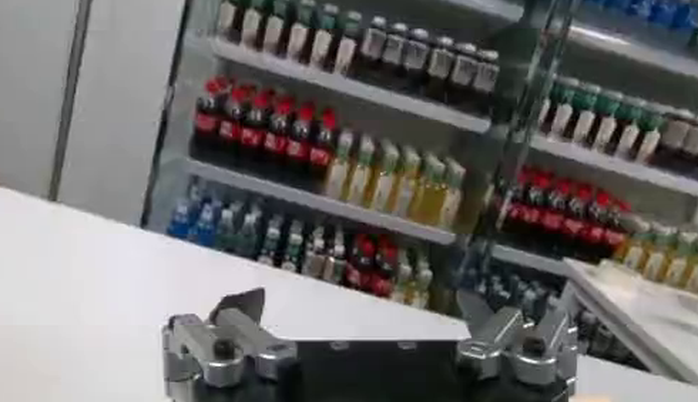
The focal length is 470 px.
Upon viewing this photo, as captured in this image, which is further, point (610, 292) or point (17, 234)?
point (610, 292)

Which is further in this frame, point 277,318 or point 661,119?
point 661,119

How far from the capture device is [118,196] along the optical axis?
2046 mm

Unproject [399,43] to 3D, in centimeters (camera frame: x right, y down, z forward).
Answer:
(15.0, -46.8, 138.4)

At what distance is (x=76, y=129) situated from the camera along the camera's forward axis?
196.8cm

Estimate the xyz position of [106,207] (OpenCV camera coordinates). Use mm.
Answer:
(-1081, 28, 2057)

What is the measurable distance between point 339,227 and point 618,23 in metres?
1.097

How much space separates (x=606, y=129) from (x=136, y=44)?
1787 mm

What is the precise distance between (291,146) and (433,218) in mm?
493

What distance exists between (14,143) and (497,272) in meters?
2.055

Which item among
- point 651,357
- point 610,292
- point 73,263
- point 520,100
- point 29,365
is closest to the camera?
point 29,365

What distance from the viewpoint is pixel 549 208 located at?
1.495 meters

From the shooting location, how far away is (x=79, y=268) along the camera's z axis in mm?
542

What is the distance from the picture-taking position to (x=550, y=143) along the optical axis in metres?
1.432

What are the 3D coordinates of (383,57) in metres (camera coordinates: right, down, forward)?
(0.104, -0.429, 1.394)

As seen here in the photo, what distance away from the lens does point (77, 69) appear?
1.903 metres

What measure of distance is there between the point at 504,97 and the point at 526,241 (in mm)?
471

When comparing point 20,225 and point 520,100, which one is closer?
point 20,225

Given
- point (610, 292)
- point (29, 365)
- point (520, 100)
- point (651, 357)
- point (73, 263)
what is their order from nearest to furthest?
point (29, 365) < point (73, 263) < point (651, 357) < point (610, 292) < point (520, 100)

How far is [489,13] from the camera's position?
55.59 inches

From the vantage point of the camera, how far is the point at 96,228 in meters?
0.646

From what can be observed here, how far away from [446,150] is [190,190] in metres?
0.934

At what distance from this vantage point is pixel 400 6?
1606 millimetres
